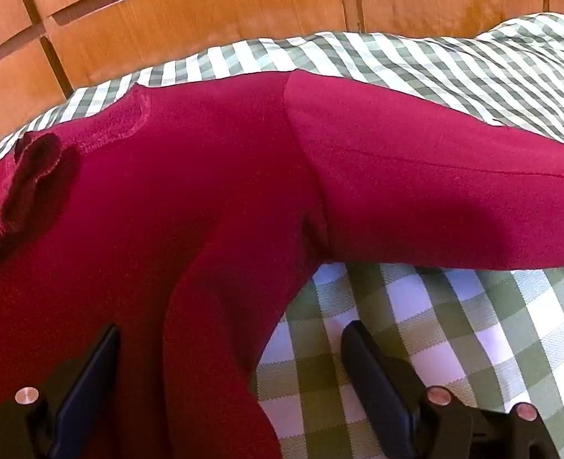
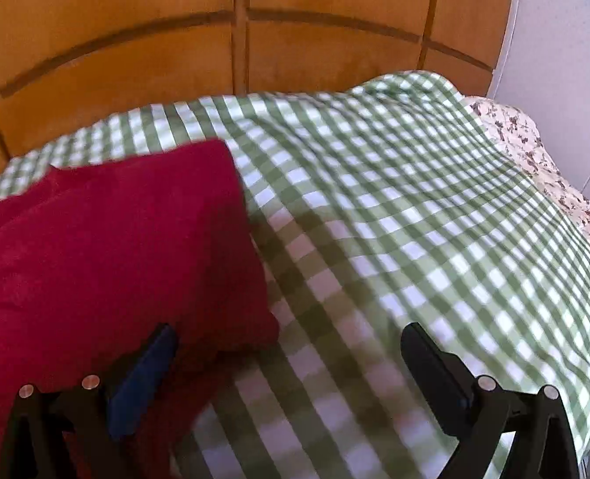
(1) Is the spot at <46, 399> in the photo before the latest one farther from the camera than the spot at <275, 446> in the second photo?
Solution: no
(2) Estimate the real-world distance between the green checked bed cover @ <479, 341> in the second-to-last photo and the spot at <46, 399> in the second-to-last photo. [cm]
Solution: 13.6 cm
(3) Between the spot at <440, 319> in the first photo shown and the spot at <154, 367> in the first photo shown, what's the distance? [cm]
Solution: 10.1 cm
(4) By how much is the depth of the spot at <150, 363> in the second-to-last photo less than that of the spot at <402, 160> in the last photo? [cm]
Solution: 19.6 cm
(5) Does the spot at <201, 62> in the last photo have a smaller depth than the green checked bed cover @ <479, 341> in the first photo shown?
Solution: no
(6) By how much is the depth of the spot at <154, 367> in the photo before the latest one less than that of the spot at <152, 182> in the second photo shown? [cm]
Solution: 6.5 cm
